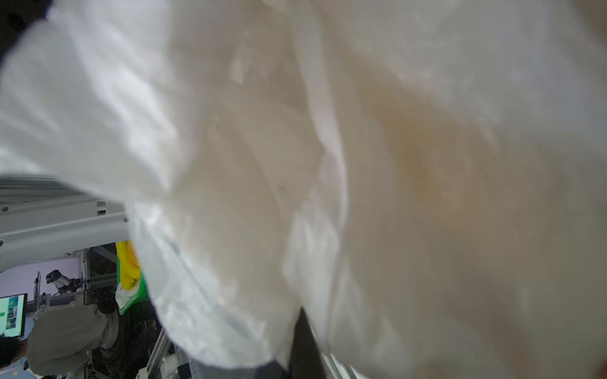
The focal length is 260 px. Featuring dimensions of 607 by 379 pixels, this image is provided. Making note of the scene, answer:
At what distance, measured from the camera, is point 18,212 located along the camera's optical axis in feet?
0.837

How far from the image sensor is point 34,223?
25.4 cm

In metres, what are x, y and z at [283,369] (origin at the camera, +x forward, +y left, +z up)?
(0.068, 0.005, -0.042)

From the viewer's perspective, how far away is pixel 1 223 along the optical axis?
0.243 meters

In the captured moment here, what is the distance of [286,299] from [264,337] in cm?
1.3

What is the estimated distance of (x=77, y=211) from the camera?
27.5 centimetres

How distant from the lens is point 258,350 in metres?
0.073

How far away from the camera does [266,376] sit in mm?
65

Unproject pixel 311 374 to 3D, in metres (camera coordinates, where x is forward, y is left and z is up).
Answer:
(0.066, -0.002, -0.042)

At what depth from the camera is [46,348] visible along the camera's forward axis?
1.917 metres

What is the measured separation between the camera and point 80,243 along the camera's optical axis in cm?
27.6

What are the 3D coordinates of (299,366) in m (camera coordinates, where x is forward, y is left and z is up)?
(0.068, 0.001, -0.042)

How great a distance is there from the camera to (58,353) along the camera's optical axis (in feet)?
6.386
